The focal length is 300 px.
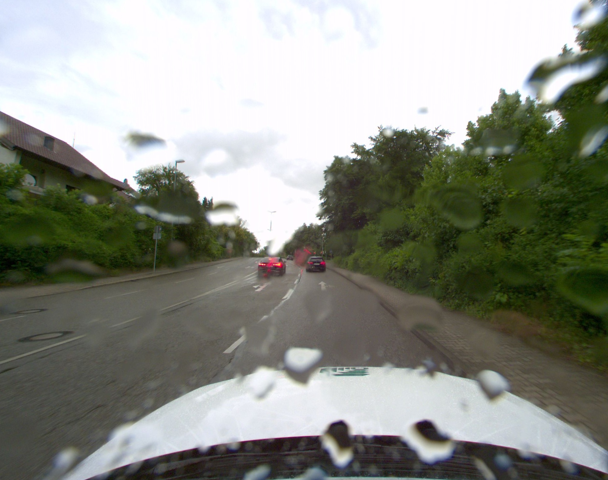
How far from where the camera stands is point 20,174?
58.8ft

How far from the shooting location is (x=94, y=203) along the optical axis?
26.6 m

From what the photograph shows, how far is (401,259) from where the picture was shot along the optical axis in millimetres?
12326

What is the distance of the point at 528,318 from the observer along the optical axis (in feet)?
16.8

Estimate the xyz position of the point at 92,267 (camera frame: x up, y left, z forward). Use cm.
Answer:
(-165, 1226, 1921)

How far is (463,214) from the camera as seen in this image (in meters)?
8.02

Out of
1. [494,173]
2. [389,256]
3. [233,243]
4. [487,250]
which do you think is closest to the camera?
[487,250]

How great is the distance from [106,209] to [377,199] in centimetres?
2337

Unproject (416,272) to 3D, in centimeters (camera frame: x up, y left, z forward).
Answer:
(-122, -428, 1075)

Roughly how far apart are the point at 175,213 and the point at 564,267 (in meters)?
32.6

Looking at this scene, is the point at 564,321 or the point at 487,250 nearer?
the point at 564,321

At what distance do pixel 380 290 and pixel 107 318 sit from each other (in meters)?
8.80

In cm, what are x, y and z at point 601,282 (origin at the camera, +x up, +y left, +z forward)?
(-52, -372, 326)

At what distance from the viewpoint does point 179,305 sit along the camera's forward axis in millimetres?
9918

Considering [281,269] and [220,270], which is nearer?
[281,269]

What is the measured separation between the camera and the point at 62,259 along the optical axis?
16463mm

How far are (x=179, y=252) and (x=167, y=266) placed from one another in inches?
201

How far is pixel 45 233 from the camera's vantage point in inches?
665

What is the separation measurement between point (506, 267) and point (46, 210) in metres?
24.0

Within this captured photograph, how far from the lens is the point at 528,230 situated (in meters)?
5.83

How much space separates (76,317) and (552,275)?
10.7 meters

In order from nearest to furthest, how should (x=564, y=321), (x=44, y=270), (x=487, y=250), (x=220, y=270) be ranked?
(x=564, y=321), (x=487, y=250), (x=44, y=270), (x=220, y=270)

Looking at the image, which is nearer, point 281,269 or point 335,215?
point 281,269
